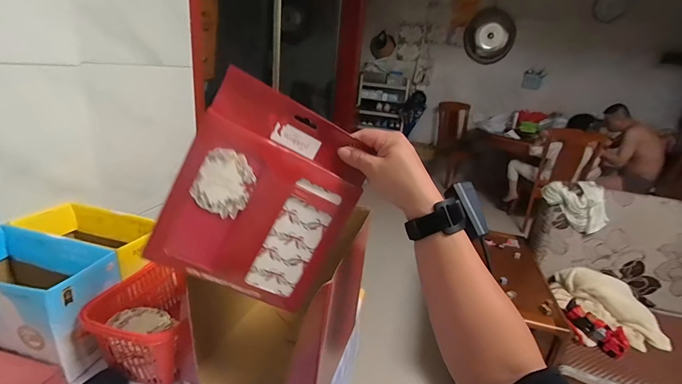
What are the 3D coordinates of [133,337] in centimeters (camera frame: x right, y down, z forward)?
(-27.1, 19.1, 46.2)

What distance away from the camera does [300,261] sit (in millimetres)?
432

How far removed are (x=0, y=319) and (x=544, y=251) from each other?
1859 millimetres

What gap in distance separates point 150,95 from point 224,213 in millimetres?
764

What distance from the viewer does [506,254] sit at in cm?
164.6

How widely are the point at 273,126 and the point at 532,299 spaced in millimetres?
1292

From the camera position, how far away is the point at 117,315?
53.3 cm

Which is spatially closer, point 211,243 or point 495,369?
point 495,369

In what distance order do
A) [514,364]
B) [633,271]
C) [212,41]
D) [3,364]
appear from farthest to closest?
[633,271] → [212,41] → [3,364] → [514,364]

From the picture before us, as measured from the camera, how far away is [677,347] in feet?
4.376

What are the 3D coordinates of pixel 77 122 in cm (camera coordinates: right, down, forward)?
(-50.5, -13.3, 68.9)

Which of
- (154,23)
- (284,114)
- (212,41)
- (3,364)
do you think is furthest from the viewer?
(212,41)

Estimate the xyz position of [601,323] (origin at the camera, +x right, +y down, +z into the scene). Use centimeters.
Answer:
(102.2, 51.7, 132.5)

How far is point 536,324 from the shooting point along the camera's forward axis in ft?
3.906

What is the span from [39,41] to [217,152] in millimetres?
469

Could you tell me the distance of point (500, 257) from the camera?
158.6 cm

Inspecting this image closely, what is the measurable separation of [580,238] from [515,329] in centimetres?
161.1

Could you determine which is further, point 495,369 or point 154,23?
point 154,23

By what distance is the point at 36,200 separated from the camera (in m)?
0.631

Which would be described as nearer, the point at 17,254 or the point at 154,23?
the point at 17,254

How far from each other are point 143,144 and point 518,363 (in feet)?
3.335

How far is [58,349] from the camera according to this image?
0.480 m

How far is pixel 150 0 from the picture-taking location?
0.889 m
